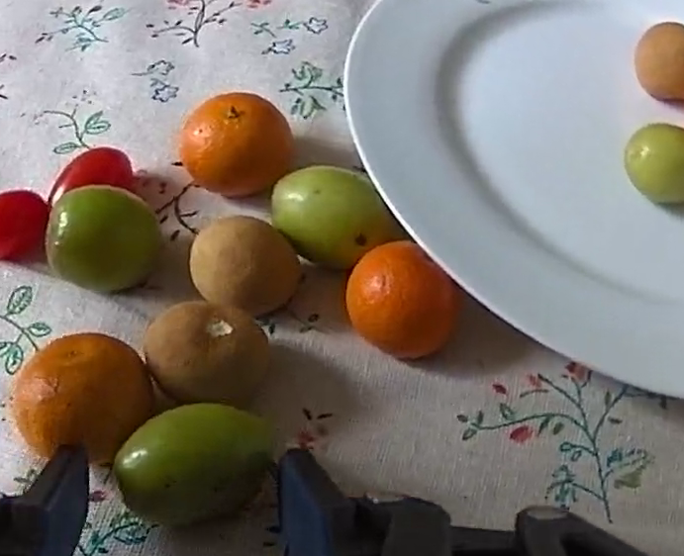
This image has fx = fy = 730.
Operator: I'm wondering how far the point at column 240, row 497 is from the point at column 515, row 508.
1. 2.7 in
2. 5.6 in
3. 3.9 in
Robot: 1
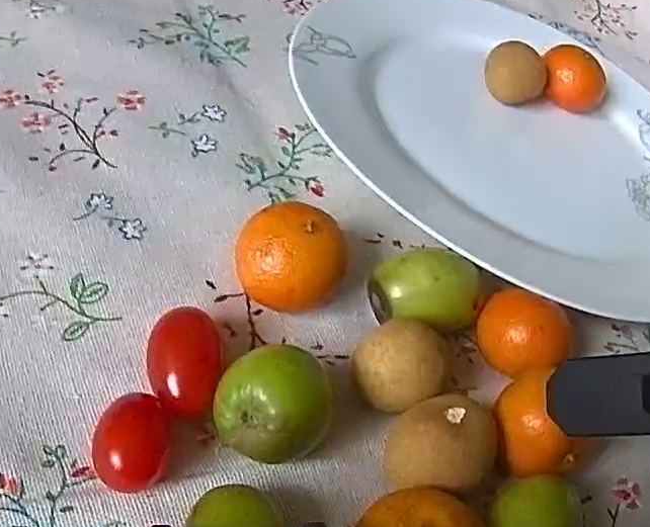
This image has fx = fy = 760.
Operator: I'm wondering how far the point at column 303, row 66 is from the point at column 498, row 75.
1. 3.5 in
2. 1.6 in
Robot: 1
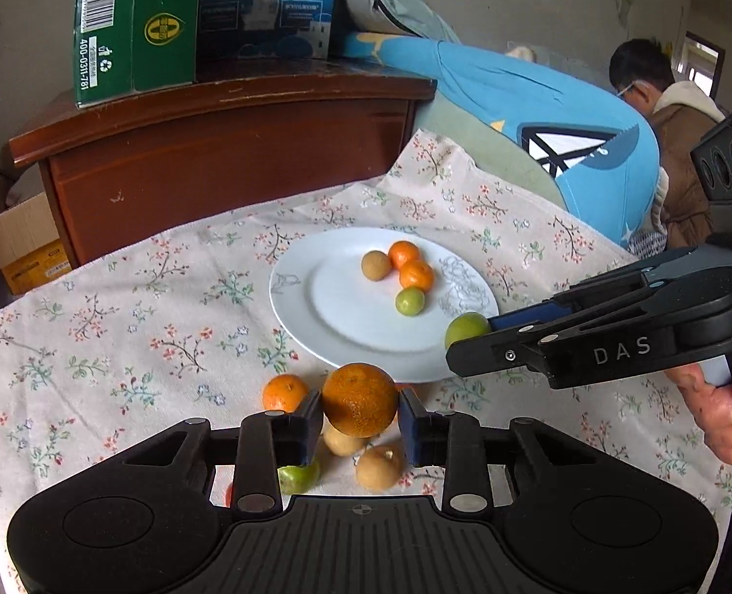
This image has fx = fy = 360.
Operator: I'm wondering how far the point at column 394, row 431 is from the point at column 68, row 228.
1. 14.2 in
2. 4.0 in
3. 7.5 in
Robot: 1
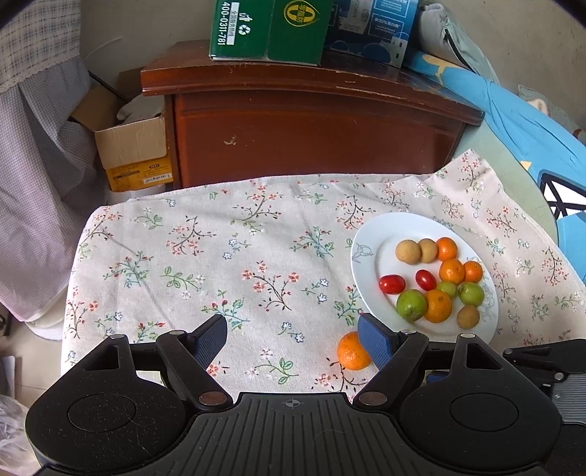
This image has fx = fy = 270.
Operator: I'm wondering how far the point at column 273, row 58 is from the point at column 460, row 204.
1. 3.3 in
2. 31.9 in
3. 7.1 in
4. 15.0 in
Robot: 4
